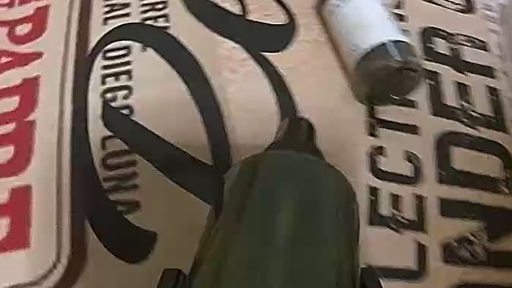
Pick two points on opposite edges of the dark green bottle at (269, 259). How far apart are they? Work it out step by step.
Real size ≈ 4.0 cm
Opposite edges: (193, 262), (359, 257)
Apparent size = √((359 - 193)² + (262 - 257)²) = 166 px
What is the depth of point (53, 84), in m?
0.16
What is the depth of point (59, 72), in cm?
16.7
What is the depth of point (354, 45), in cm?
16.9
